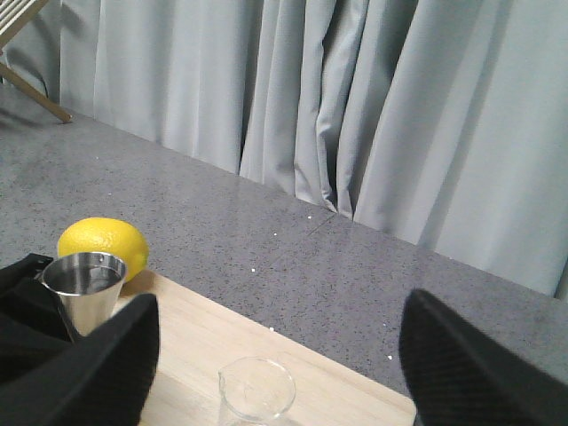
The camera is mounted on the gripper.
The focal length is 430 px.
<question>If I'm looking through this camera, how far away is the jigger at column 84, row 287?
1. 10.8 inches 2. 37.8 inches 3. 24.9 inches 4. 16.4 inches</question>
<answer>1.</answer>
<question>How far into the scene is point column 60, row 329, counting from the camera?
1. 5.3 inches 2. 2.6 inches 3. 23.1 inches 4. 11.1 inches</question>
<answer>4.</answer>
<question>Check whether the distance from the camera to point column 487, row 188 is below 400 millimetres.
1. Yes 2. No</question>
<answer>2.</answer>
